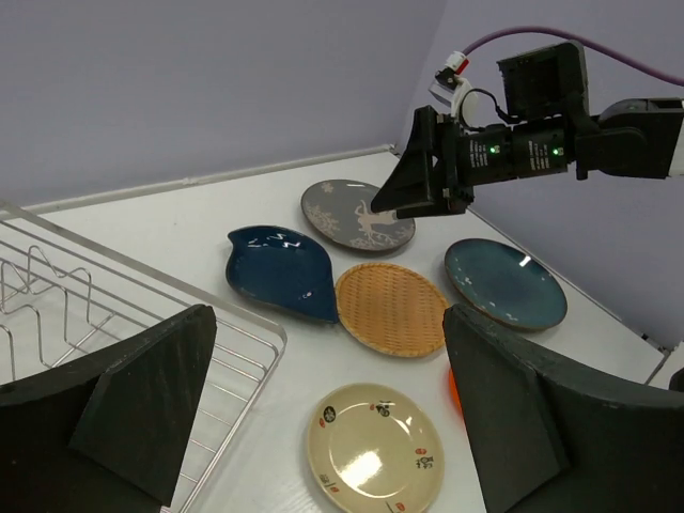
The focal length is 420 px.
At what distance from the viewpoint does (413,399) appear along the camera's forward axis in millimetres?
511

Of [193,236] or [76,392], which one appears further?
[193,236]

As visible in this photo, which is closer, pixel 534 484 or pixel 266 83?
pixel 534 484

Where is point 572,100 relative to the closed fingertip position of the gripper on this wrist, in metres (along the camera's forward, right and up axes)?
(0.214, 0.206, 0.158)

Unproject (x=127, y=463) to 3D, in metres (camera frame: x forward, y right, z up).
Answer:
(0.090, -0.047, -0.044)

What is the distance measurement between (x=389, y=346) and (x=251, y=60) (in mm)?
521

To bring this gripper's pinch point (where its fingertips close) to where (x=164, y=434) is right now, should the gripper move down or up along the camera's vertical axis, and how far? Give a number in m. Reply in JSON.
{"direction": "down", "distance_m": 0.028}

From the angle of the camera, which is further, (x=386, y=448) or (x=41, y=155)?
(x=41, y=155)

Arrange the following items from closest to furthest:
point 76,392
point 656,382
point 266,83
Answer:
point 76,392
point 656,382
point 266,83

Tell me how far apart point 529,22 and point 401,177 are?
542 millimetres

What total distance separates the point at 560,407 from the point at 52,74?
0.685 metres

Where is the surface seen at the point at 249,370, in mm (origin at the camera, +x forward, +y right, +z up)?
(489, -112, -126)

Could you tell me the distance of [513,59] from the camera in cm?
37.1

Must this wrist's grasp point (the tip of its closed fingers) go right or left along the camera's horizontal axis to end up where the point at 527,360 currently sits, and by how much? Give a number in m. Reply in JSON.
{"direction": "right", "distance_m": 0.044}

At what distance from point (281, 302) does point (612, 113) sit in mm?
409

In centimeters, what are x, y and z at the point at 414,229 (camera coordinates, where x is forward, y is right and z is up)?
(75.9, 12.5, 6.0)

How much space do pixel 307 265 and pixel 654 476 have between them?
57.6cm

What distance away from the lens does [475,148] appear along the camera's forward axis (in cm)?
42.1

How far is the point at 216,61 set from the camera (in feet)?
2.174

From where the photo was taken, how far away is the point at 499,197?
904 mm

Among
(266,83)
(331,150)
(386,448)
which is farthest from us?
(331,150)

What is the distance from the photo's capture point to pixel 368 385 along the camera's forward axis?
497mm

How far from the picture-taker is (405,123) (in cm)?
104.9

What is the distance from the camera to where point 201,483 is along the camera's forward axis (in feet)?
1.219

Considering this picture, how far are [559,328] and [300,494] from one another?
49.1 cm

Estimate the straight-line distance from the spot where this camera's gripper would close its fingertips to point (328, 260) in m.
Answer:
0.480

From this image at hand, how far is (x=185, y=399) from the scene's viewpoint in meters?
0.120
